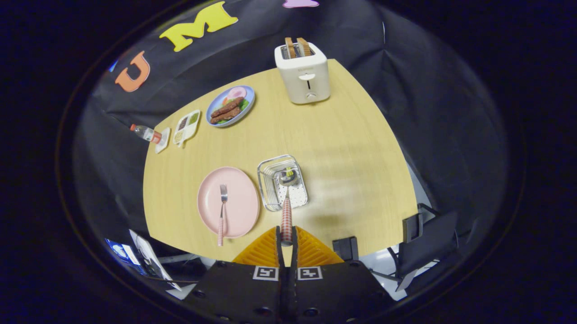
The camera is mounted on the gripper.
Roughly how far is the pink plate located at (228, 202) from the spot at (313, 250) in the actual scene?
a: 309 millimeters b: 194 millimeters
a
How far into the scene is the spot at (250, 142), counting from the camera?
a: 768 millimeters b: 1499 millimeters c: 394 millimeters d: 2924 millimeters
c
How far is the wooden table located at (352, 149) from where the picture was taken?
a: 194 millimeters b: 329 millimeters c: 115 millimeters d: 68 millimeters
b
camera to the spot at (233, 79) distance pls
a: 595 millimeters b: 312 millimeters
a
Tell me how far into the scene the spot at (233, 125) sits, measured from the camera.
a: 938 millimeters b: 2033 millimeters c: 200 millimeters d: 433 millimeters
d
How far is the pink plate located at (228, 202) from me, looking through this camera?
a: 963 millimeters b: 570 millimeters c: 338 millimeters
c
